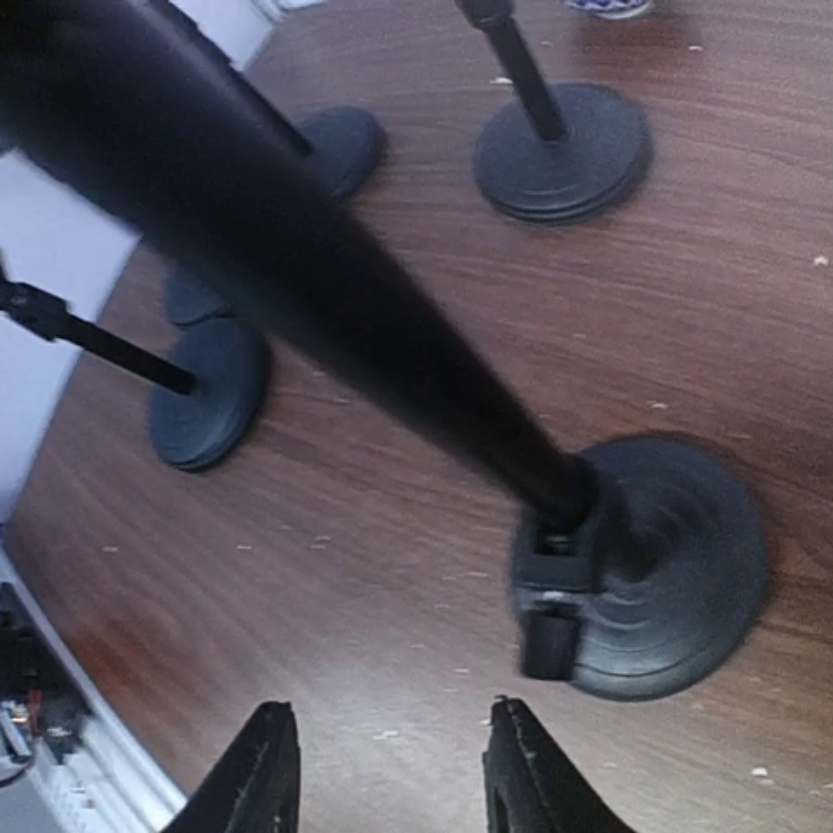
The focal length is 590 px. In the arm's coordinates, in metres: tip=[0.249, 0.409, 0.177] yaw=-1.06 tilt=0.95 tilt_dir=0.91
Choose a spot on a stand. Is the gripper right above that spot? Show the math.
Stand: at (564, 155)
Going straight down, the gripper lands at: (573, 684)
Offset right in the image ~ 0.041 m
Offset up in the image ~ 0.266 m
Image right, in the arm's axes = (cos(yaw), sin(yaw)) = (cos(-1.06), sin(-1.06)) = (0.489, -0.872)
Image up, in the arm's axes = (-sin(yaw), cos(yaw)) = (0.872, 0.489)
Move = offset right * image right + offset up * image up = 0.041 * (0.489, -0.872) + 0.266 * (0.872, 0.489) = (0.252, 0.094) m
Goal = tip + move = (0.249, 0.409) + (0.252, 0.094) = (0.501, 0.503) m
Distance to move = sqrt(0.252**2 + 0.094**2) = 0.269 m
Lined up (within 0.02 m)? 0.269 >= 0.02, so no
